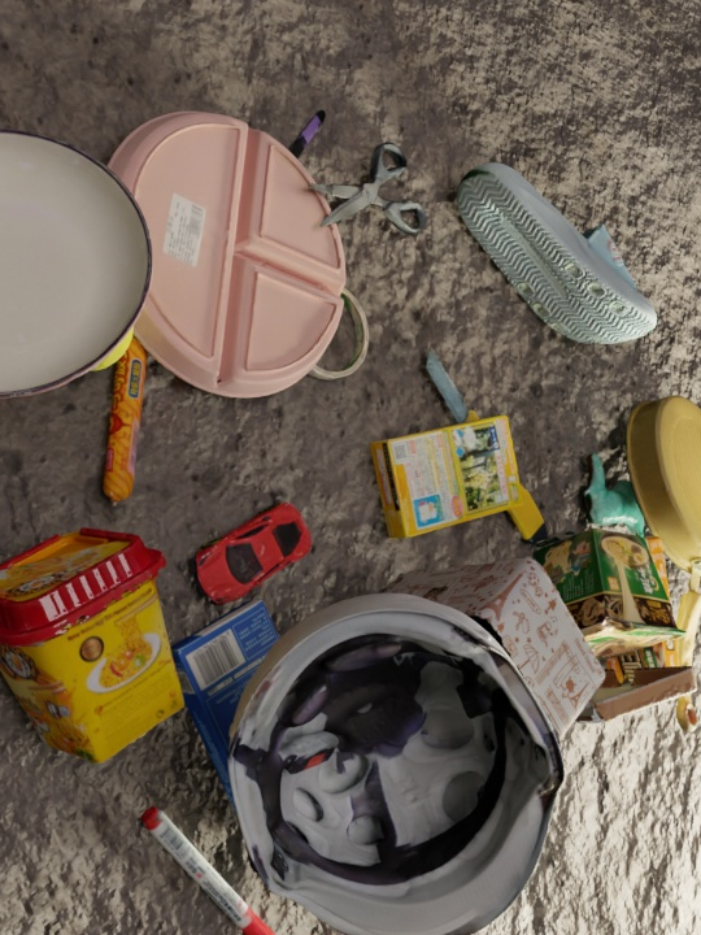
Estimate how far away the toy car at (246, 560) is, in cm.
92.6
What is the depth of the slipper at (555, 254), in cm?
117.9
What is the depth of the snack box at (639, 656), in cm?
119.7
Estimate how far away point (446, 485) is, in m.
1.050
